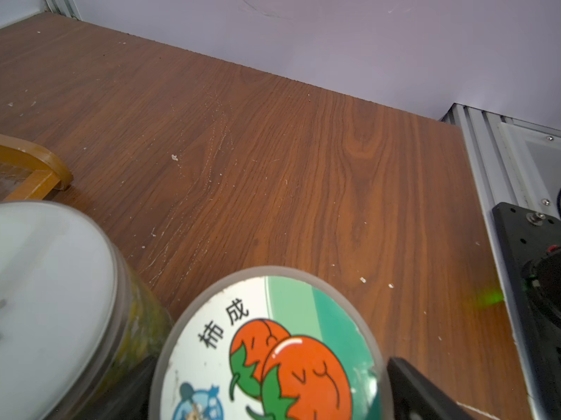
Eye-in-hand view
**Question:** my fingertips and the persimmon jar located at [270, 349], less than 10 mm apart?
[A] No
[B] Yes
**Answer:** [A] No

